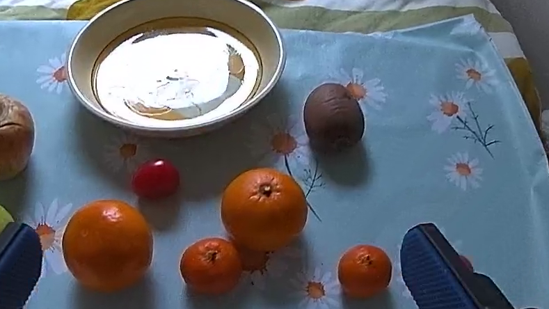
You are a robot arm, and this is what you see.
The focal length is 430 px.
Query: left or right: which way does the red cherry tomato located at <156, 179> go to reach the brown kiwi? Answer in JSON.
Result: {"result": "right"}
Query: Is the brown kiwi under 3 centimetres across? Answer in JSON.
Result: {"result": false}
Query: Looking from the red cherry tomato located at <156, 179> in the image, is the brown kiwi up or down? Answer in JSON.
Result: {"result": "up"}
